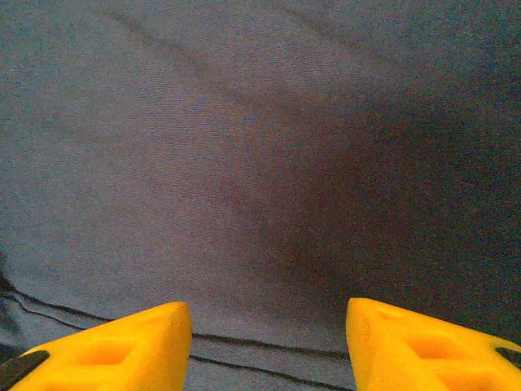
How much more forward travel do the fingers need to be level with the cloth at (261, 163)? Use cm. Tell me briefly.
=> Roughly 5.4 centimetres ahead of the tips.
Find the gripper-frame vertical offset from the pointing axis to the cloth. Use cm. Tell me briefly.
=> Offset is 2.8 centimetres up.
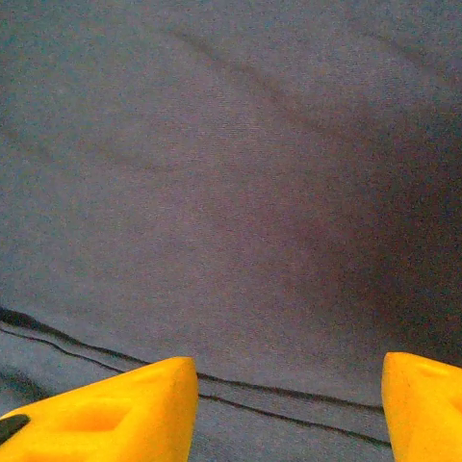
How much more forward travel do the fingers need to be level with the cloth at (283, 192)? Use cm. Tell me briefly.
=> Roughly 7.2 centimetres ahead of the tips.
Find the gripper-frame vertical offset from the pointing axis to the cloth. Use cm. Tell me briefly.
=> Offset is 2.1 centimetres up.
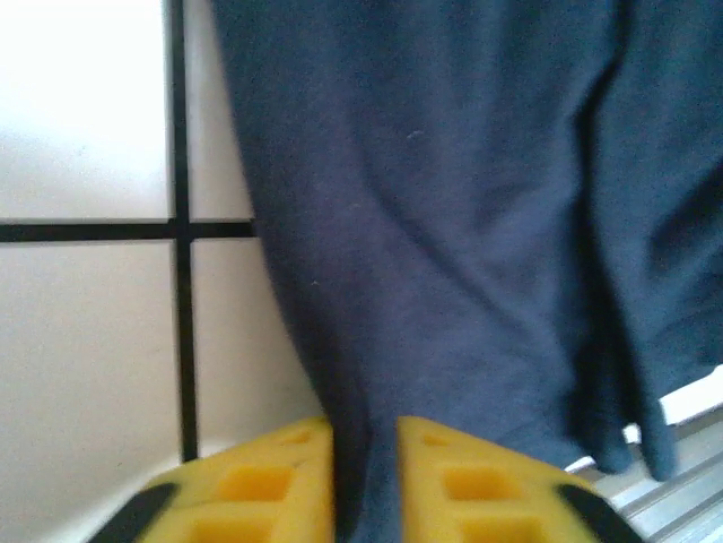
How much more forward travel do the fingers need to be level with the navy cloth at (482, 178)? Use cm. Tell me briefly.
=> Roughly 4.9 centimetres ahead of the tips.
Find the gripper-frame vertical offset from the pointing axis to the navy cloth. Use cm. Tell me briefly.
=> Offset is 4.2 centimetres up.
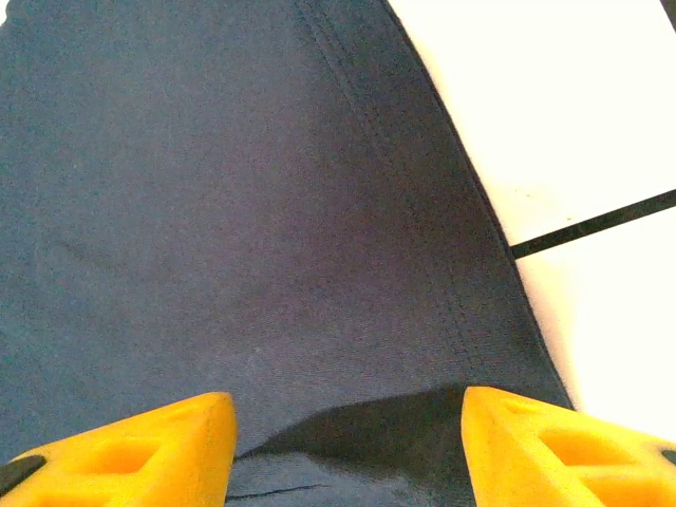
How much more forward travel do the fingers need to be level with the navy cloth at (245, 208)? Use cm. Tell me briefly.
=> Roughly 8.6 centimetres ahead of the tips.
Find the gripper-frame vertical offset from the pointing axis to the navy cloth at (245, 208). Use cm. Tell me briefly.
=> Offset is 1.7 centimetres up.
